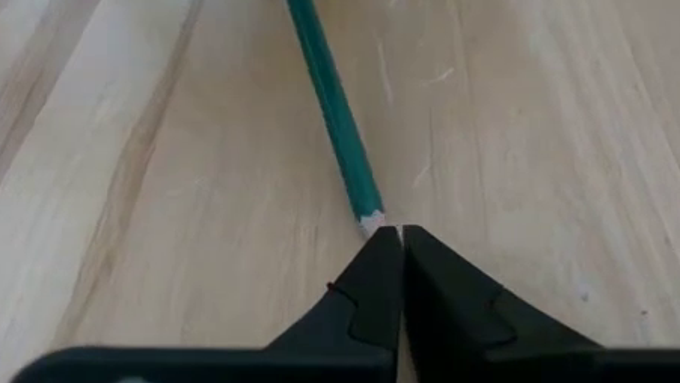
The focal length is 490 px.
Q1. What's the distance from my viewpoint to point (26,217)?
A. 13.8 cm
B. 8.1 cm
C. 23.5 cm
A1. A

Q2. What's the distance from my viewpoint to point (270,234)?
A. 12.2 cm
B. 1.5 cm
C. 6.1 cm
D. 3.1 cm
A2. A

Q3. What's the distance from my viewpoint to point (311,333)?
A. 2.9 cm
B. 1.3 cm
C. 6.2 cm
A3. C

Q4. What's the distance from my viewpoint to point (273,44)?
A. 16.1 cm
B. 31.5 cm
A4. A

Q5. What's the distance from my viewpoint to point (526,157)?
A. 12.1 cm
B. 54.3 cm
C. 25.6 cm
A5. A

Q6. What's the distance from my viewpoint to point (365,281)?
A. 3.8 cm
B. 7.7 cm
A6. B

